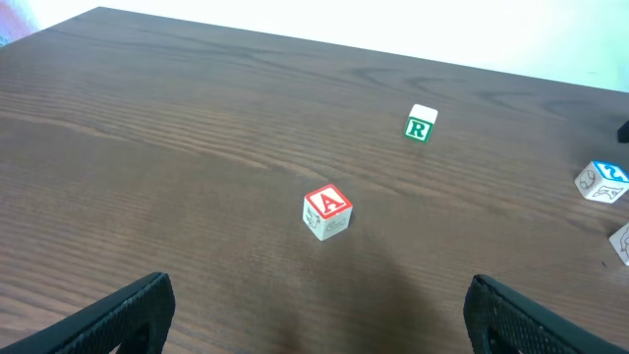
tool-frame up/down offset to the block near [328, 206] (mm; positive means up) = -64
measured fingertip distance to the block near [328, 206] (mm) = 166
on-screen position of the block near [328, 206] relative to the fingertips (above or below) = above
